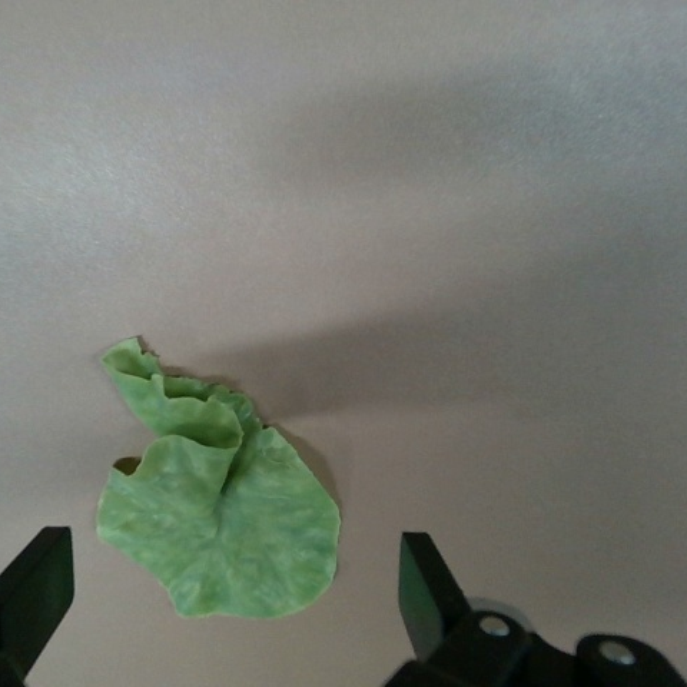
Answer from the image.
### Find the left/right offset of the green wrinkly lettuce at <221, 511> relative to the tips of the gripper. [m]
For the fingers to line up with the green wrinkly lettuce at <221, 511>, the hand should shift 0.013 m to the left.

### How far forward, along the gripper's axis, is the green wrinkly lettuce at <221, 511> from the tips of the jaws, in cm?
In the pointing direction, the distance still to close between the jaws and the green wrinkly lettuce at <221, 511> is 8.7 cm.

